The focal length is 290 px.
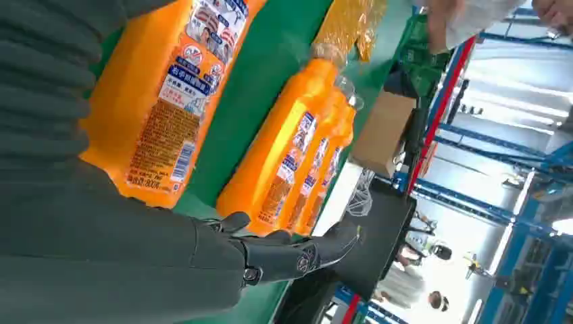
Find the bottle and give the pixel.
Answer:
(162,88)

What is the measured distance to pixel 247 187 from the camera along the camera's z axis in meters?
0.42
